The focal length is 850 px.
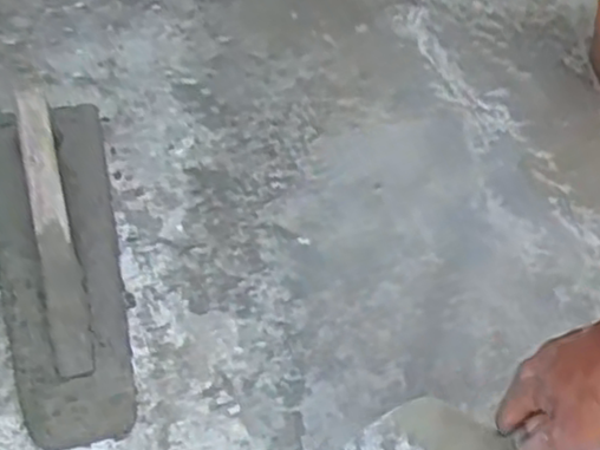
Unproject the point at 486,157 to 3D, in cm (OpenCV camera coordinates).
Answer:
(21.6, -7.8, 97.2)

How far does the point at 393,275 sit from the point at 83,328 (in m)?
0.296

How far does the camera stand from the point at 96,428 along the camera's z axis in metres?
0.702

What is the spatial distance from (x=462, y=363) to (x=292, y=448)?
181mm

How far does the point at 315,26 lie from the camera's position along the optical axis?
3.640 ft

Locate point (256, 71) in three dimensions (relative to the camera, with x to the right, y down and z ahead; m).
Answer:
(-0.052, -0.186, 1.040)

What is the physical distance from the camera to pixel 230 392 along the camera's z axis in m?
0.733

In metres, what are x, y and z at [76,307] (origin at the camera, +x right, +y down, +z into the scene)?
(-0.193, 0.072, 0.756)

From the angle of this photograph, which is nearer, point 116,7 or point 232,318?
point 232,318

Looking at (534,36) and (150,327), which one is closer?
(150,327)

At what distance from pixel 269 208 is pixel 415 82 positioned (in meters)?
0.295

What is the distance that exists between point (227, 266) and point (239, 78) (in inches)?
11.41

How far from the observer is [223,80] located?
3.361ft

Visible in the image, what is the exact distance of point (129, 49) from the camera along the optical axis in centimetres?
105.7

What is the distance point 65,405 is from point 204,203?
26.4 centimetres

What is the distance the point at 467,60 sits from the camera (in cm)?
108.3

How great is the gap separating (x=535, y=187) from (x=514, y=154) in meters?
0.058

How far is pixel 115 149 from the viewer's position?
931 mm

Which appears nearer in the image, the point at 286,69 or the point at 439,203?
the point at 439,203

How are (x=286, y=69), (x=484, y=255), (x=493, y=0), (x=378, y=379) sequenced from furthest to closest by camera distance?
(x=493, y=0) → (x=286, y=69) → (x=484, y=255) → (x=378, y=379)

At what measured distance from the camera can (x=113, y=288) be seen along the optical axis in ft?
2.631

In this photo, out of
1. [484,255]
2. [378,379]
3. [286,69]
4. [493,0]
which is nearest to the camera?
[378,379]

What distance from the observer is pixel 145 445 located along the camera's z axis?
69.7 cm
